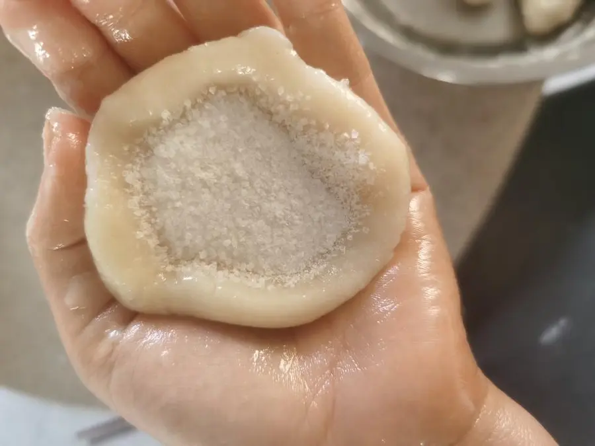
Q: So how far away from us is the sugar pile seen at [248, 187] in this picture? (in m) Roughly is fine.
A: ~0.22 metres
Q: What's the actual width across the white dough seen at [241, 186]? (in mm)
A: ~75 millimetres
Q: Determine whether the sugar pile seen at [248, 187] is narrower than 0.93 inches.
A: no
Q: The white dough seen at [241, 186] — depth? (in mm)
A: ~220 millimetres
